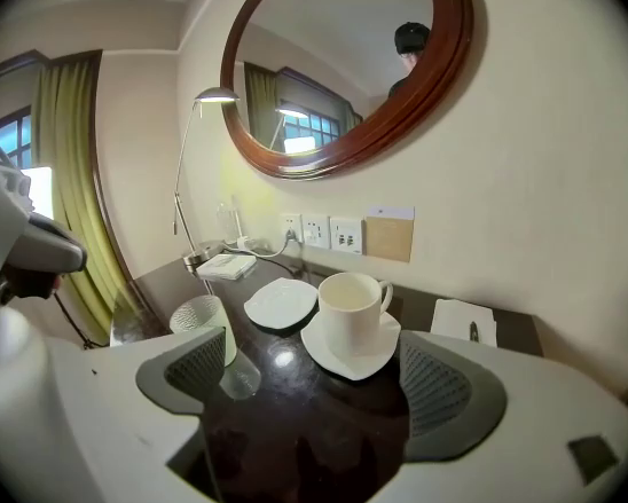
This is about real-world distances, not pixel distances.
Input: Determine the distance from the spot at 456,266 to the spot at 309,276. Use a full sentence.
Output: Between the spot at 456,266 and the spot at 309,276, the distance is 33.8cm.
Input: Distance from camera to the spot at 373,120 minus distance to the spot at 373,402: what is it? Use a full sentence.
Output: How much farther the spot at 373,120 is than the spot at 373,402 from the camera: 9.6cm.
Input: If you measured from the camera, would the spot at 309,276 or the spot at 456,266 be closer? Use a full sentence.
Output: Looking at the spot at 309,276 and the spot at 456,266, the camera sits closer to the spot at 456,266.
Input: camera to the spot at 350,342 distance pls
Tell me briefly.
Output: The depth at the spot at 350,342 is 20.7cm.
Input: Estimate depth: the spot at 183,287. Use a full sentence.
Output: Relative to the camera, the spot at 183,287 sits at a depth of 44.8cm.
